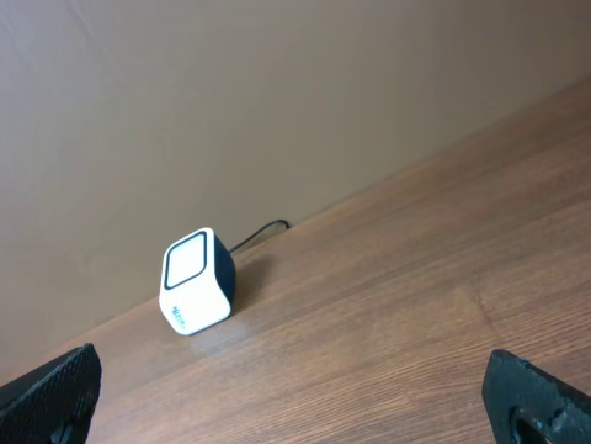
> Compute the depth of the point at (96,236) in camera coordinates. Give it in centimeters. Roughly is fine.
66 cm.
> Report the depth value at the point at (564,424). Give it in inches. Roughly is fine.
3 in.
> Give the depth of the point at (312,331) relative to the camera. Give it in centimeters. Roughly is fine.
40 cm.
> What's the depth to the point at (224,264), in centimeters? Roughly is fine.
55 cm.
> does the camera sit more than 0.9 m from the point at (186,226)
No.
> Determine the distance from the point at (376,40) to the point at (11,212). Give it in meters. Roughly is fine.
0.62 m.
